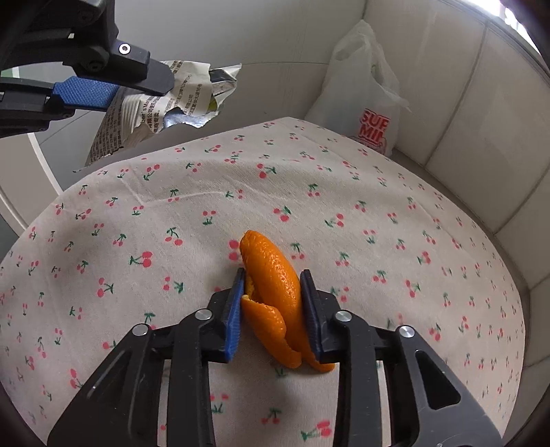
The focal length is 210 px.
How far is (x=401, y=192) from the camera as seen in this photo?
187mm

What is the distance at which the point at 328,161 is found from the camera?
205mm

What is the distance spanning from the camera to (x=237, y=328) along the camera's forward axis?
0.262ft

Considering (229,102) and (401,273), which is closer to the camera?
(401,273)

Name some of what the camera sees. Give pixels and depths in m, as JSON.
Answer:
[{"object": "cloth", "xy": [343, 192], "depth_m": 0.174}]

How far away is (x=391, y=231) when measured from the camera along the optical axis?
0.519 feet

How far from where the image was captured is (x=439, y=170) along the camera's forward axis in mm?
554

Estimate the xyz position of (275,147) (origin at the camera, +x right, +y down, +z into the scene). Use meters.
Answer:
(0.000, -0.079, 0.209)

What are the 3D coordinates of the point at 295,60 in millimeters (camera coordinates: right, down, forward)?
(50, -402, 405)

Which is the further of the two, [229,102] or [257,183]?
[229,102]

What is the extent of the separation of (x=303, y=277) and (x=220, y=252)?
56 mm

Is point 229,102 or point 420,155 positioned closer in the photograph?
point 229,102

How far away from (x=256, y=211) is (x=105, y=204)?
0.133 m

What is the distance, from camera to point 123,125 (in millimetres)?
63

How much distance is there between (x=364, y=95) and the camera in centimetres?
43.4

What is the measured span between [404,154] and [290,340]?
769 millimetres

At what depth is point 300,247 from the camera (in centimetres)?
14.0

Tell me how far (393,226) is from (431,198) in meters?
0.089
